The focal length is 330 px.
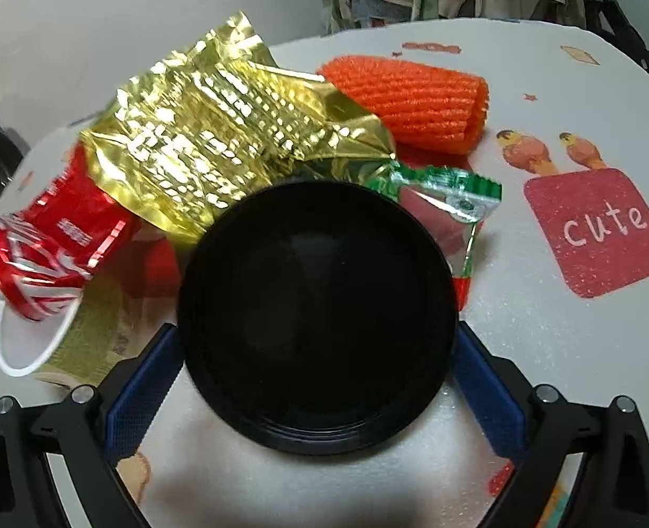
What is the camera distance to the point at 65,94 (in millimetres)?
730

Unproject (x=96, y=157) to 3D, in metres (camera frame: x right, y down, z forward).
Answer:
(-0.099, -0.044, 0.110)

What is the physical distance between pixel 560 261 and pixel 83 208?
0.223m

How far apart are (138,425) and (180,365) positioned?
0.106 feet

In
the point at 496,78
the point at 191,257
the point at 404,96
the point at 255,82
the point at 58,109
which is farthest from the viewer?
the point at 58,109

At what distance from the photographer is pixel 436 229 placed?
0.366ft

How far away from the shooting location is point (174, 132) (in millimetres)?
118

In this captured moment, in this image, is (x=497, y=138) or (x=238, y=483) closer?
(x=238, y=483)

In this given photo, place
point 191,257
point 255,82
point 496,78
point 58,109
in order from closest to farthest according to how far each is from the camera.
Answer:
point 191,257 < point 255,82 < point 496,78 < point 58,109

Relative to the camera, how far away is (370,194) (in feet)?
0.335

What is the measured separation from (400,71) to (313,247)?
130 millimetres

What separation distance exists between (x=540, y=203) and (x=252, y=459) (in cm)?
18.5

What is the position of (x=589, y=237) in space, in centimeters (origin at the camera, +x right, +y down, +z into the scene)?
(13.9, -1.0, 12.7)

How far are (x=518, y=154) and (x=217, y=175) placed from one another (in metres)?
0.171

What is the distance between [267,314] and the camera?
0.112 meters

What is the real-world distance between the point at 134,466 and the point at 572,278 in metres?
0.226

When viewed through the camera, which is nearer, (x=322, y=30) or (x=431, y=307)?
(x=431, y=307)

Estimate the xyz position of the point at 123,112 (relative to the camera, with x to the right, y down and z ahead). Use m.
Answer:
(-0.091, -0.066, 0.114)

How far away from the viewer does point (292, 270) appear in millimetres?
112

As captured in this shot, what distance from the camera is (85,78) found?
726mm

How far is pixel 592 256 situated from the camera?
0.122 meters

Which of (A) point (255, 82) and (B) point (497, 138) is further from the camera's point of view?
(B) point (497, 138)

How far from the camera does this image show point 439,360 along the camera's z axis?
0.099m
